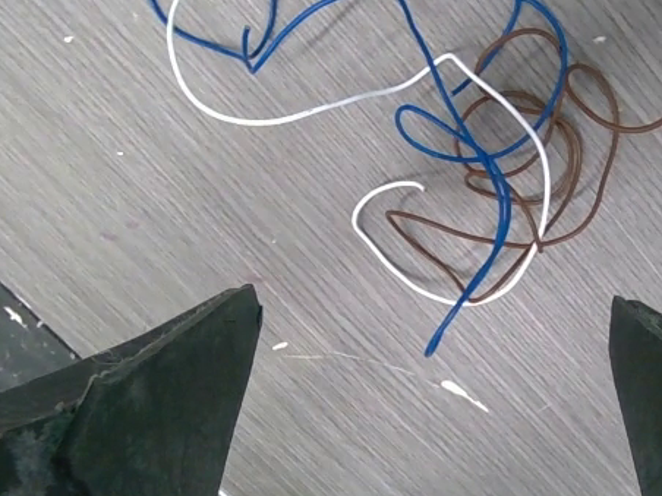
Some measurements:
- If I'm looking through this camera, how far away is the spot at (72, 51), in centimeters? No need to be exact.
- 28 cm.
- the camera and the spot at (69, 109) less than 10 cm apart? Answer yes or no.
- No.
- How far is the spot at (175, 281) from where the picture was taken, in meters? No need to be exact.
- 0.31 m.
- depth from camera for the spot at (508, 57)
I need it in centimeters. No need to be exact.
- 22 cm.
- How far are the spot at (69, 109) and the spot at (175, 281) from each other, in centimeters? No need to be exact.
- 9 cm.
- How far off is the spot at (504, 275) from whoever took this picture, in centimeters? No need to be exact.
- 26 cm.
